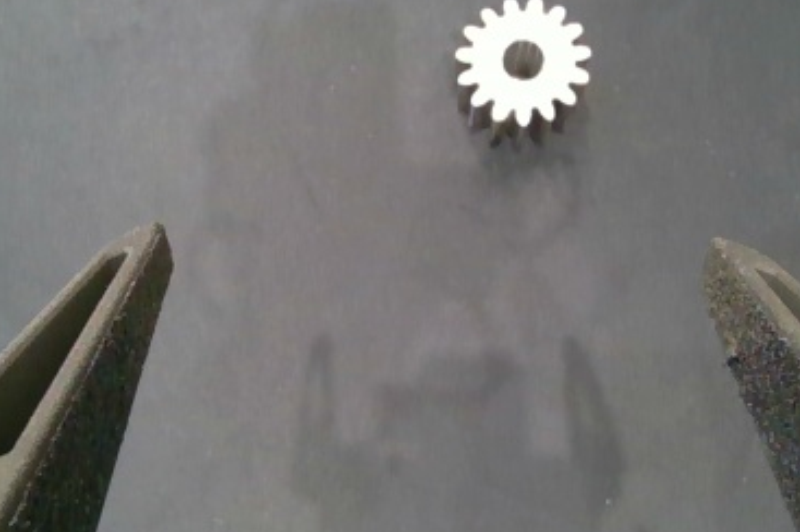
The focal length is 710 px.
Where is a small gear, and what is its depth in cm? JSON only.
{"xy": [524, 57], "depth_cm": 27.7}
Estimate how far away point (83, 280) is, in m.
0.103
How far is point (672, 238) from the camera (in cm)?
28.7
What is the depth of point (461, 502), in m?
0.284
